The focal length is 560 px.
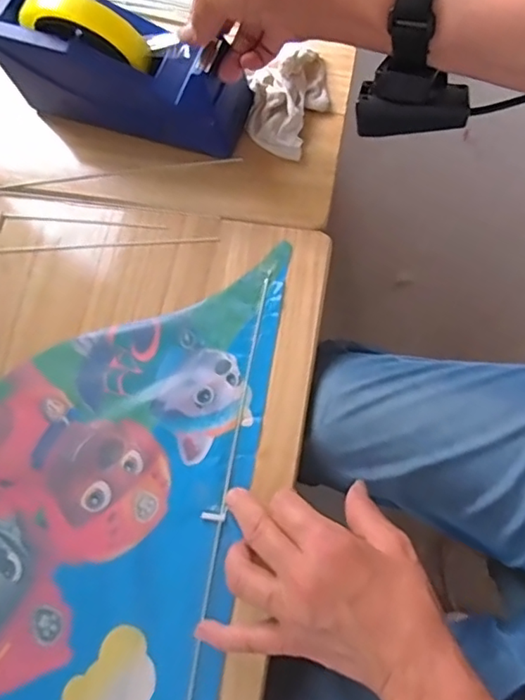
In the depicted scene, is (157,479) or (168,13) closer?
(157,479)

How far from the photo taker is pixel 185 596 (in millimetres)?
427

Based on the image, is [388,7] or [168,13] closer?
[388,7]

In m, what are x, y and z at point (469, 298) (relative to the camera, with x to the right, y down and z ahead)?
(0.358, -0.088, 0.941)

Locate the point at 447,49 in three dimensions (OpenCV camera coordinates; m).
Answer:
(0.106, -0.172, 0.297)

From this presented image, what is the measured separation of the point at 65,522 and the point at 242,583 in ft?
0.503

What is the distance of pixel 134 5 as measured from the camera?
0.551 m

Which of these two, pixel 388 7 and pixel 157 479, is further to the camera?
pixel 157 479

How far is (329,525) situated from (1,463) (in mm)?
261

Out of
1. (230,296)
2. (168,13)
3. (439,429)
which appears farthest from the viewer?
(168,13)

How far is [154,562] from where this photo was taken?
17.11 inches

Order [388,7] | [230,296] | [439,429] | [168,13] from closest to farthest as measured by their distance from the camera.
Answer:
[388,7], [439,429], [230,296], [168,13]

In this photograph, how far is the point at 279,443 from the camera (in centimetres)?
43.4

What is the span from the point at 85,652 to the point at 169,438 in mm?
150

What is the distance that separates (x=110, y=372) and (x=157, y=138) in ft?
0.693

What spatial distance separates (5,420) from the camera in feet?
1.552

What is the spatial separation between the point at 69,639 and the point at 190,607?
0.086 m

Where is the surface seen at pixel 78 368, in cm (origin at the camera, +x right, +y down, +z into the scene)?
(-14.6, 1.2, 47.4)

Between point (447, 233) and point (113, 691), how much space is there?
29.75 inches

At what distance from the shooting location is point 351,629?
343 millimetres

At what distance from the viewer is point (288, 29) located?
343 millimetres

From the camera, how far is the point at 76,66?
0.443m

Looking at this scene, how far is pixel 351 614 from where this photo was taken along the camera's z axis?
0.343 metres
